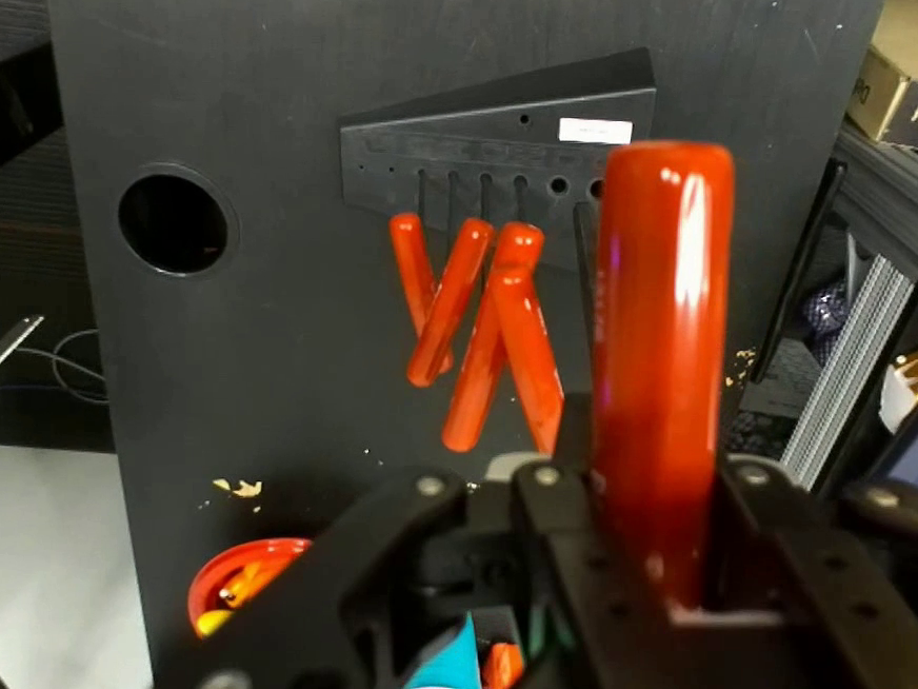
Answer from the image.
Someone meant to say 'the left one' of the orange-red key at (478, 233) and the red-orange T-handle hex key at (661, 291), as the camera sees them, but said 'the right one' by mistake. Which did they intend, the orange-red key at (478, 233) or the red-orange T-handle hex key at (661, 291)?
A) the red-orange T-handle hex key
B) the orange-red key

B

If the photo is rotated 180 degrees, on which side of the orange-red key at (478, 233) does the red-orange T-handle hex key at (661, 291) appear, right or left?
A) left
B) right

A

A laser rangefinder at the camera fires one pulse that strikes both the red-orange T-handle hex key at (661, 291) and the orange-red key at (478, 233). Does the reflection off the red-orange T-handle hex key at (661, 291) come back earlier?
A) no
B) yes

B

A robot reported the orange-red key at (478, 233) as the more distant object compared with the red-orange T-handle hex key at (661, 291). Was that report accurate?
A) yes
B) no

A

